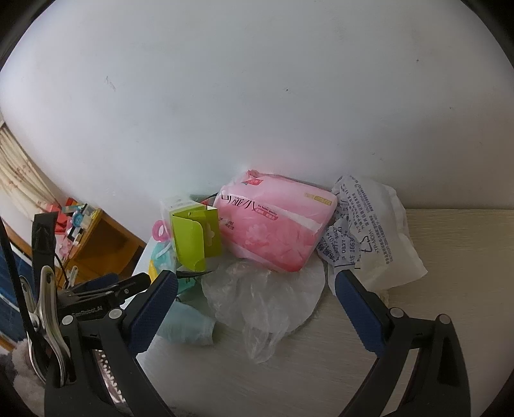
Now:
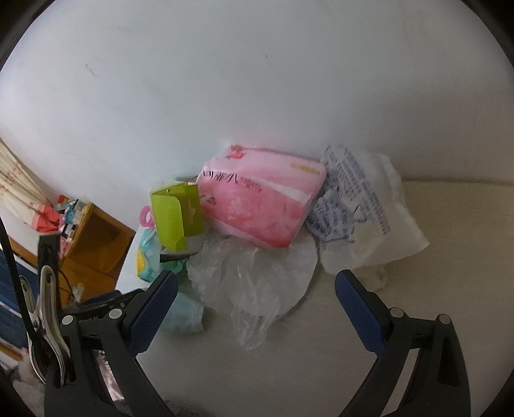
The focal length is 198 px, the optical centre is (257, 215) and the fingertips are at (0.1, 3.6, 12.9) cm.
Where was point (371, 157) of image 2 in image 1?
[379, 189]
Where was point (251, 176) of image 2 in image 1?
[268, 204]
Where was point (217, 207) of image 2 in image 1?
[235, 232]
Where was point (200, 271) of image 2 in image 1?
[216, 289]
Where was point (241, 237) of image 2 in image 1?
[256, 260]
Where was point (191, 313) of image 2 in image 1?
[202, 326]
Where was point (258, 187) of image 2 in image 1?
[274, 214]
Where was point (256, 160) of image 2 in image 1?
[272, 188]
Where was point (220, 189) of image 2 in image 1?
[239, 214]
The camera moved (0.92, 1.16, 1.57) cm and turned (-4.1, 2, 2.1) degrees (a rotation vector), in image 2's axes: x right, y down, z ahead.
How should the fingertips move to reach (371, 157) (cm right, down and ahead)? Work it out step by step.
Same point in image 1: (379, 189)
Lens distortion: too large to triangulate
Depth by eye ≈ 14.4 cm
Right of the camera ≈ 9.7 cm
Down from the camera ≈ -5.0 cm
Offset = (right, down, depth) - fingertips = (9.7, -5.0, 14.4) - (0.1, 3.6, 12.9) = (9.6, -8.6, 1.5) cm
Is that point where the fingertips would close? no
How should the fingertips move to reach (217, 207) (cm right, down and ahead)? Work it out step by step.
Same point in image 1: (235, 232)
Lens distortion: small
Without the rotation = (235, 232) rotated by (4.1, -2, -2.1) degrees = (228, 219)
Shift in y = 219 - 207 = 12 px
Pixels from centre = 219 - 215 = 4 px
Depth = (focal length × move down - pixels from centre × move ahead) / shift = (198 × 1.16 - 4 × 1.57) / 12 = (229.68 - 6.28) / 12 = 223.4 / 12 = 18.6 cm
Right of the camera = (x - centre x) × depth / focal length = (217 - 257) × 18.6 / 198 = -3.8 cm
Down from the camera = (y - centre y) × depth / focal length = (207 - 215) × 18.6 / 198 = -0.8 cm
Offset = (right, down, depth) - fingertips = (-3.8, -0.8, 18.6) - (0.1, 3.6, 12.9) = (-3.9, -4.4, 5.7) cm
Is that point where the fingertips would close? no
